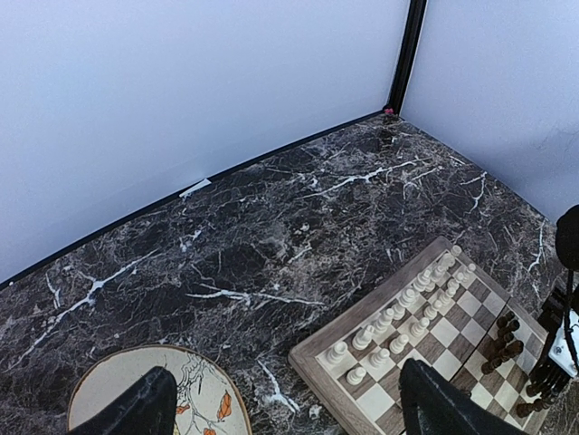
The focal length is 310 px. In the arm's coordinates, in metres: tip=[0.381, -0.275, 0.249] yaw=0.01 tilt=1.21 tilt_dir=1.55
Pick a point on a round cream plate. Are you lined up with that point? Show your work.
Round cream plate: at (210, 403)
Where the gripper would land if it went straight down: below the image
Gap right in the image ≈ -0.064 m
Gap up in the image ≈ 0.034 m
Image right, in the arm's axes = (cos(yaw), sin(yaw)) = (cos(0.01), sin(0.01)) = (1.000, 0.010)
Image up, in the arm's axes = (-sin(yaw), cos(yaw)) = (-0.010, 1.000)
Move = gap right × image right + gap up × image up = -0.064 × (1.000, 0.010) + 0.034 × (-0.010, 1.000) = (-0.064, 0.033) m
New position = tip + move = (0.381, -0.275) + (-0.064, 0.033) = (0.317, -0.242) m
Distance to move = √((-0.064)² + 0.033²) = 0.072 m
Lined up (within 0.02 m)? 0.072 ≥ 0.02, so no
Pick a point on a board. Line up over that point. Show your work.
Board: at (457, 342)
Where the gripper would land if it went straight down: below the image
Gap right in the image ≈ 0.215 m
Gap up in the image ≈ 0.087 m
Image right, in the arm's axes = (cos(yaw), sin(yaw)) = (cos(0.01), sin(0.01)) = (1.000, 0.010)
Image up, in the arm's axes = (-sin(yaw), cos(yaw)) = (-0.010, 1.000)
Move = gap right × image right + gap up × image up = 0.215 × (1.000, 0.010) + 0.087 × (-0.010, 1.000) = (0.214, 0.089) m
New position = tip + move = (0.381, -0.275) + (0.214, 0.089) = (0.595, -0.186) m
Distance to move = √(0.214² + 0.089²) = 0.232 m
Lined up to begin with (within 0.02 m)? 0.232 ≥ 0.02, so no
